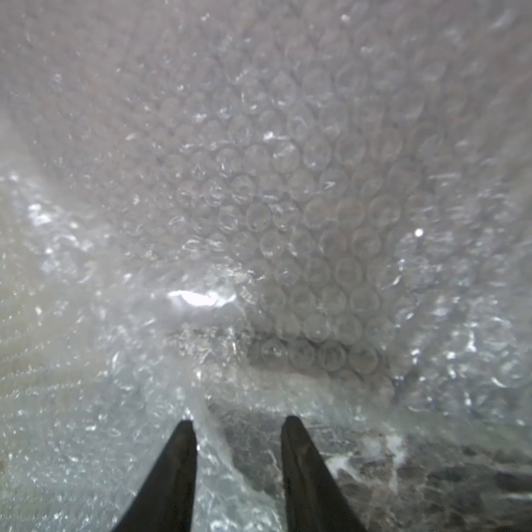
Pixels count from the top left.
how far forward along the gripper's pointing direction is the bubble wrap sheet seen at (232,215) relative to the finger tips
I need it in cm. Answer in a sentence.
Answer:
The remaining forward travel before the fingers are even with the bubble wrap sheet seen at (232,215) is 4.3 cm.
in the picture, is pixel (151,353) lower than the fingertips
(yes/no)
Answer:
No.
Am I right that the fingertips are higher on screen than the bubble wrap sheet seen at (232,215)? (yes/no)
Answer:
No.
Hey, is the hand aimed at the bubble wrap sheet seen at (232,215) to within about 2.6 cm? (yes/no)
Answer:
No
